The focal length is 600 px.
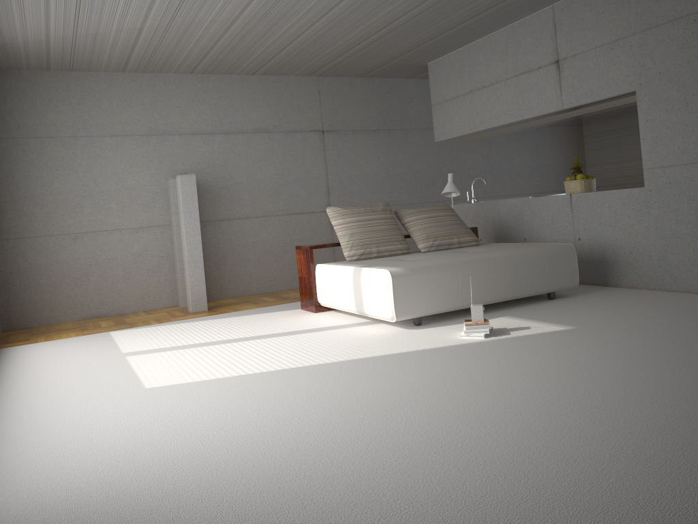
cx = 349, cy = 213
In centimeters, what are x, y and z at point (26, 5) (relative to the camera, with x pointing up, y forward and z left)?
(187, 540, 289)

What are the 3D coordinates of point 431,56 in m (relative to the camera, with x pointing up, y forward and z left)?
(2.24, 8.61, -1.17)

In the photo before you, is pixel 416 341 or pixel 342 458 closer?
pixel 342 458

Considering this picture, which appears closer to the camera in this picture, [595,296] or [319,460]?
[319,460]

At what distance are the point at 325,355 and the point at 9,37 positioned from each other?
4.74m

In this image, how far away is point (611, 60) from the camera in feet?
20.1

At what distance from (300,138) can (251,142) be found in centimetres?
78

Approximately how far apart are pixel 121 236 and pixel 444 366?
5.41 meters

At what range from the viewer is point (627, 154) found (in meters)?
10.8

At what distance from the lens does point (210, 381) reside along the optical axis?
156 inches

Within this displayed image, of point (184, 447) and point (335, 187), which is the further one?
point (335, 187)

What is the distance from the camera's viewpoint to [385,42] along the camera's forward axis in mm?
7661

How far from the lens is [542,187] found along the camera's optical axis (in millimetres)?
11101

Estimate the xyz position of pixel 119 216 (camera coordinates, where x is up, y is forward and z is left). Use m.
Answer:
(-0.04, 7.83, 2.98)

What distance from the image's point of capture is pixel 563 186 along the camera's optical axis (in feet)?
37.2

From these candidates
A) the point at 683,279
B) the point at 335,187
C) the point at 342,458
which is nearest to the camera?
the point at 342,458

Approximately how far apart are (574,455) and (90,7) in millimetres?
5423

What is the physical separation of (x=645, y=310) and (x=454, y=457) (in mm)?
3268

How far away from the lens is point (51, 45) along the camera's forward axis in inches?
259

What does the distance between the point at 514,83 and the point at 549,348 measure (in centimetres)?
426

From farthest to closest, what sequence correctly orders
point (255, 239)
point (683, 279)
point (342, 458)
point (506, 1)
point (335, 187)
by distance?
1. point (335, 187)
2. point (255, 239)
3. point (506, 1)
4. point (683, 279)
5. point (342, 458)

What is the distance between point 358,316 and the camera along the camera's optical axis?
596 centimetres

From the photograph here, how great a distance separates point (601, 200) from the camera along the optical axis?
6.38 m
